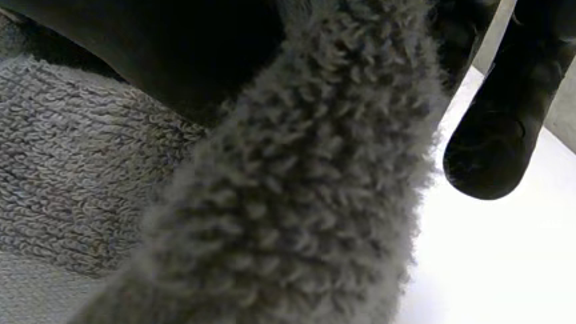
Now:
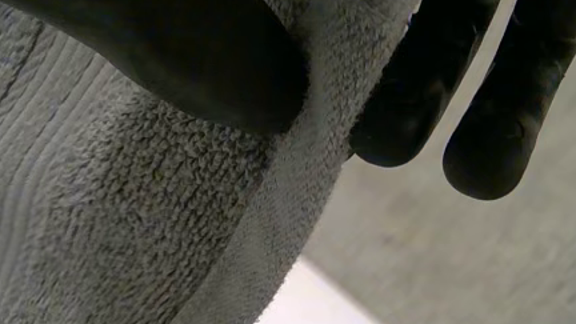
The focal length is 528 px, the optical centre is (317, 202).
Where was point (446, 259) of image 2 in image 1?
out of view
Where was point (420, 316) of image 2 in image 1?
out of view
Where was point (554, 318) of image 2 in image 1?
out of view
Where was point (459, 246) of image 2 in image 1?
out of view
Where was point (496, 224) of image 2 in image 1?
out of view
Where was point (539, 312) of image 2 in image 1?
out of view
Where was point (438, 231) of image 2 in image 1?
out of view
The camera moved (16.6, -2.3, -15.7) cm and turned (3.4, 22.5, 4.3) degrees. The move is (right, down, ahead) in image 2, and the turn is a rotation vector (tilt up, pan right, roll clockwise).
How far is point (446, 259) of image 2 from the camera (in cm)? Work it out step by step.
Match in image 1: out of view, so can't triangulate
Depth by eye ≈ 72.1 cm
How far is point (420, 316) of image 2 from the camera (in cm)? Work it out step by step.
Match in image 1: out of view, so can't triangulate
Depth by eye ≈ 74.7 cm
